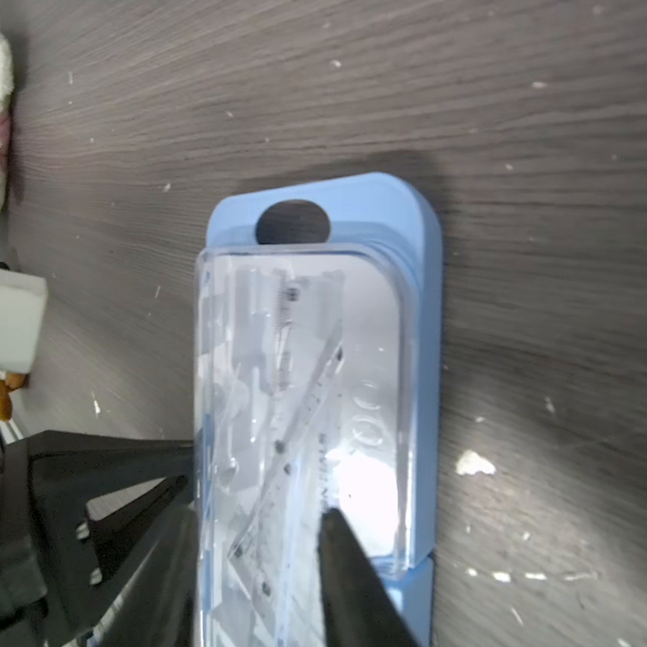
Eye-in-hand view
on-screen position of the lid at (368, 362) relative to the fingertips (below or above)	above
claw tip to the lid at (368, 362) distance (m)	0.05
